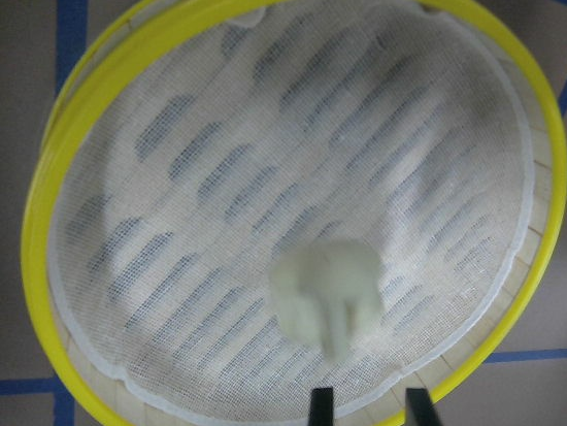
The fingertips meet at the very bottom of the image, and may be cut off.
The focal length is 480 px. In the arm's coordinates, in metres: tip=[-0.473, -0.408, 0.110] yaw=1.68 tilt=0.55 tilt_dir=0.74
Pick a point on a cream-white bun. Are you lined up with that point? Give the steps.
Cream-white bun: at (329, 293)
Going straight down, the gripper lands at: (306, 297)
Gap right in the image ≈ 0.011 m
Gap up in the image ≈ 0.001 m
Image right, in the arm's axes = (cos(yaw), sin(yaw)) = (cos(1.68), sin(1.68)) = (-0.109, 0.994)
Image up, in the arm's axes = (-sin(yaw), cos(yaw)) = (-0.994, -0.109)
Move = gap right · image right + gap up · image up = 0.011 · (-0.109, 0.994) + 0.001 · (-0.994, -0.109) = (-0.002, 0.011) m
New position = tip + move = (-0.473, -0.408) + (-0.002, 0.011) = (-0.475, -0.397) m
Length of the move = √((-0.002)² + 0.011²) = 0.011 m
Lined up (within 0.02 m)? 0.011 < 0.02, so yes
